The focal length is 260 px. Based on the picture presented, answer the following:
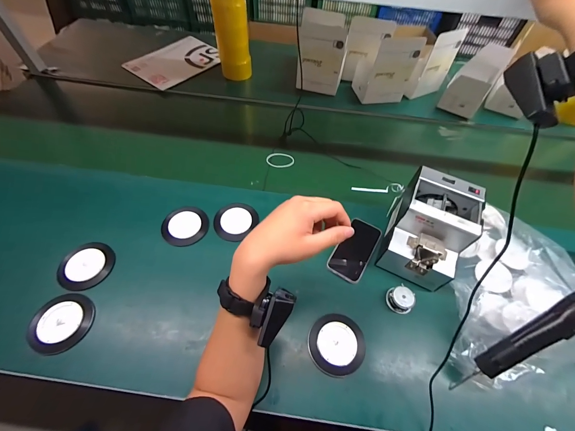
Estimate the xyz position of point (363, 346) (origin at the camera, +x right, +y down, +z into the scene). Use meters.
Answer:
(0.136, 0.234, 0.472)

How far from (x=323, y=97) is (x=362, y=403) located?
90.0cm

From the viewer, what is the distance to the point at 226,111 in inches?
42.77

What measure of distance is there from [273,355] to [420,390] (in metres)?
0.253

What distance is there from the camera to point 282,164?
2.408 ft

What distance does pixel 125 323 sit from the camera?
0.480m

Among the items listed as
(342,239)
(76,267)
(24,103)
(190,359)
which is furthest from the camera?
(24,103)

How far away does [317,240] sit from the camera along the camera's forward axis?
1.043ft

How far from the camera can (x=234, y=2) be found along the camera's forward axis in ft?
2.664

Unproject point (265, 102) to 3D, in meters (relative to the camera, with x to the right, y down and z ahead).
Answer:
(-0.092, -0.468, 1.091)

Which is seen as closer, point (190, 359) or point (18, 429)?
point (190, 359)

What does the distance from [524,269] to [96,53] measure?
61.62 inches

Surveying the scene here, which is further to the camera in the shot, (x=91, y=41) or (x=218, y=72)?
(x=91, y=41)

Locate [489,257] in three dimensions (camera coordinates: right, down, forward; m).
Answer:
(0.443, 0.092, 0.581)

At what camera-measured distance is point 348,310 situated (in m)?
0.510

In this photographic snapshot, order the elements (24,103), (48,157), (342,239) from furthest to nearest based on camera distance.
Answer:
(48,157) > (24,103) > (342,239)

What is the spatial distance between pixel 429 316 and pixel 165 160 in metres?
1.248

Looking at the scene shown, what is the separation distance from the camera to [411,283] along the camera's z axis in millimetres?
532

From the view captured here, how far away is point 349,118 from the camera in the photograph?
0.943 meters

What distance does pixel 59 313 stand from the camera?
0.477 metres

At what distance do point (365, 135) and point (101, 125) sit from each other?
3.510 feet

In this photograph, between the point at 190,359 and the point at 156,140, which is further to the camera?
the point at 156,140

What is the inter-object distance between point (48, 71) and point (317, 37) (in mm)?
958
